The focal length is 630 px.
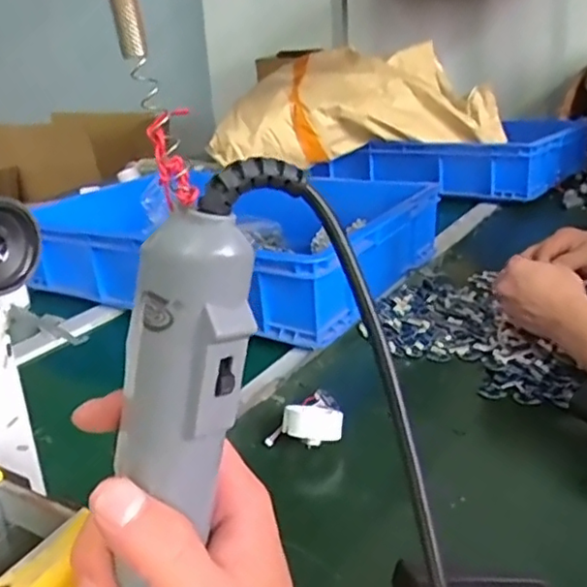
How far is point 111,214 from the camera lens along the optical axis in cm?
101.4

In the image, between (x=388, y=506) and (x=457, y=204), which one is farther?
(x=457, y=204)

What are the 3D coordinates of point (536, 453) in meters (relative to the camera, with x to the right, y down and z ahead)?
(0.225, 0.148, 0.581)

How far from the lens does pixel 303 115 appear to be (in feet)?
4.478

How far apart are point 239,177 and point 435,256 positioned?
0.891 metres

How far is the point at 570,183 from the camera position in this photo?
1.484 metres

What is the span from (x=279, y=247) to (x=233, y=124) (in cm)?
50.5

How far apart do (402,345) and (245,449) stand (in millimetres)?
250

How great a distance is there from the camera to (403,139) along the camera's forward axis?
1372mm

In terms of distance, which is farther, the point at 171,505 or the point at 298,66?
the point at 298,66

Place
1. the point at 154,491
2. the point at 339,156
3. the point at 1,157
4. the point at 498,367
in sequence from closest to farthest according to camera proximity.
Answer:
1. the point at 154,491
2. the point at 498,367
3. the point at 339,156
4. the point at 1,157

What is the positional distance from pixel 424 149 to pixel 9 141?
5.677 feet

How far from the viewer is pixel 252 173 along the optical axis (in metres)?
0.188

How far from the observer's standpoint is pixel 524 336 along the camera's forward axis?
726mm

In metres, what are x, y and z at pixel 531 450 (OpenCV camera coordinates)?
(0.222, 0.147, 0.586)

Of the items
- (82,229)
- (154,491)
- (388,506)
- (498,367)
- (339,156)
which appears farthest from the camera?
(339,156)

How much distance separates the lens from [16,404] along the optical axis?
406 mm

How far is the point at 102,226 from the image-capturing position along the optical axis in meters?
0.982

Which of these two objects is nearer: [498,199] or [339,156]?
[498,199]

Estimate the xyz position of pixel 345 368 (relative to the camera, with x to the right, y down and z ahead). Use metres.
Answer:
(0.058, 0.084, 0.700)

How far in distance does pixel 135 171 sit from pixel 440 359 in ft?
4.025

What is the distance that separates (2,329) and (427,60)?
1275 mm

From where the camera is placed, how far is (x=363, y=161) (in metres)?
1.439
